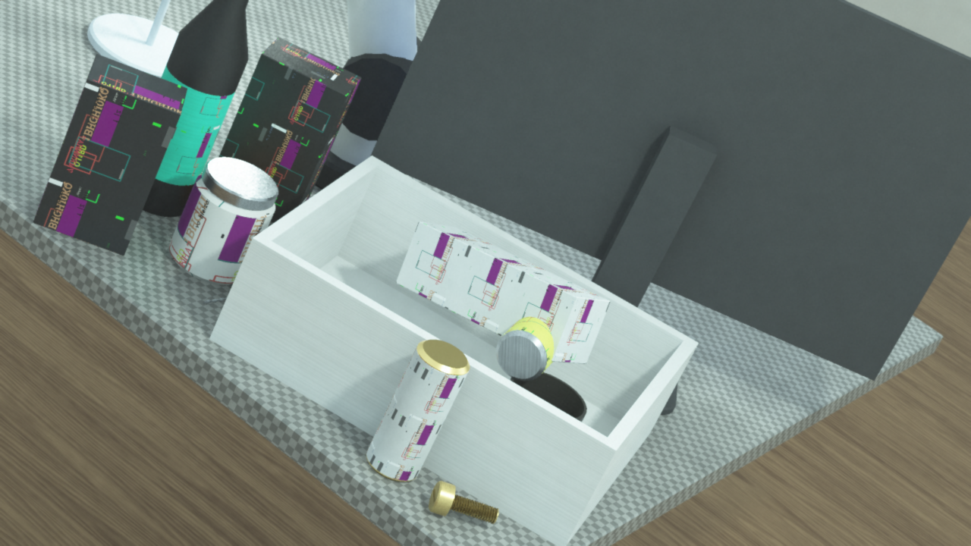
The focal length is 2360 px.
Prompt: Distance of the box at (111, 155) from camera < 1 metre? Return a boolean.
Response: False

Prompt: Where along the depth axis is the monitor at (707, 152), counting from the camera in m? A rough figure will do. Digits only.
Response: 2.5

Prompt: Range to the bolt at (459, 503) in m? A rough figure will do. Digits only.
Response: 2.2

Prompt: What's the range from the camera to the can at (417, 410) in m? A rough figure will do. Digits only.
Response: 2.2

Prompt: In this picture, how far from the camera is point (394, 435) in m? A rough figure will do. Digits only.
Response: 2.2

